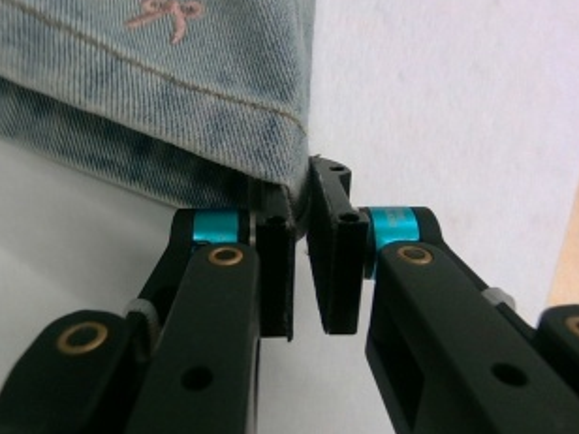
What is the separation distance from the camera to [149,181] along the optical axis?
101 millimetres

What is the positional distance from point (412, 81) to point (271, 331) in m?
0.12

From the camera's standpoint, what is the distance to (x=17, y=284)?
96 mm

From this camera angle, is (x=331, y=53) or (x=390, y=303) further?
(x=331, y=53)

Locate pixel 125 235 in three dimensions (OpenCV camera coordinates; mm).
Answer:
(-45, 5, 108)

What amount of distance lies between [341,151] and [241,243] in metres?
0.07

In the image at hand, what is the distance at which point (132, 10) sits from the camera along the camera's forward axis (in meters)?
0.11

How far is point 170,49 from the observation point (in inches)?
4.10

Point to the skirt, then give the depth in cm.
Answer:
(98, 76), 9.9 cm

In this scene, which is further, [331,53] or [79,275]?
[331,53]

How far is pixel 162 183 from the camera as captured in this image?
0.10 m

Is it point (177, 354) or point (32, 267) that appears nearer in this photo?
point (177, 354)

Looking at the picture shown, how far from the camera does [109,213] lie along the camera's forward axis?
0.355ft

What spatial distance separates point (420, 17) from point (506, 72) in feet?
0.14

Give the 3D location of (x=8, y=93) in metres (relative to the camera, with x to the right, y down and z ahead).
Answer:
(-0.071, -0.032, 0.099)

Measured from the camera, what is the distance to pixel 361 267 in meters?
0.09

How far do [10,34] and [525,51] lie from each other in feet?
0.64

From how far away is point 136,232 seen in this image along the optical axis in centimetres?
10.9
